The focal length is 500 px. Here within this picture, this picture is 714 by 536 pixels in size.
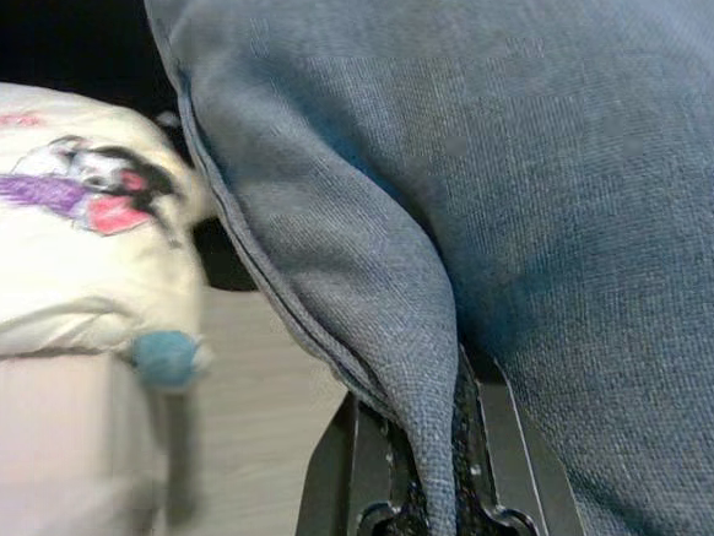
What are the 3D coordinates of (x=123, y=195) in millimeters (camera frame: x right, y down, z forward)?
(-311, -97, 664)

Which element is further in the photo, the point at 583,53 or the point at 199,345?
the point at 199,345

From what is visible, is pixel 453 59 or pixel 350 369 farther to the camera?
pixel 453 59

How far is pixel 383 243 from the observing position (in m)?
0.093

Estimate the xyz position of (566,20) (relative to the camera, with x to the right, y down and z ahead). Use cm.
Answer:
(4.2, -5.0, 10.1)

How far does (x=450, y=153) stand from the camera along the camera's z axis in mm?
101

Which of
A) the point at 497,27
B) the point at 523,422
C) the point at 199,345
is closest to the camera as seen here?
the point at 523,422

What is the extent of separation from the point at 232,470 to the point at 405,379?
36.80 inches

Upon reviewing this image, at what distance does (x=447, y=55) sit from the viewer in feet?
0.349

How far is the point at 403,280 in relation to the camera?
0.088 meters

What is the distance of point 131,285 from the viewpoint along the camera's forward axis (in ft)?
2.014

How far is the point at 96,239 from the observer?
618mm

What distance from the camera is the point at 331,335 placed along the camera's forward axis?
0.282ft

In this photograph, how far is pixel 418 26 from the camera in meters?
0.112

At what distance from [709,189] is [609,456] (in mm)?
48

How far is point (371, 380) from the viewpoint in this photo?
3.11 inches

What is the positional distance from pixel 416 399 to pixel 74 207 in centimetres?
67.7

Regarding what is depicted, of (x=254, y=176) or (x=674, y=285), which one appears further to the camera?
(x=254, y=176)

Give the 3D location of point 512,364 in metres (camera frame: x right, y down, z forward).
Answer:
(0.030, 0.019, 0.097)

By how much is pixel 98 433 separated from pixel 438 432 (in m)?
0.551

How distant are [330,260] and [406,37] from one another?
0.056 m

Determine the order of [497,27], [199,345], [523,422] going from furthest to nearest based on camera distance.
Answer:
[199,345], [497,27], [523,422]

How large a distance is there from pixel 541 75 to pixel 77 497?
42.2 cm
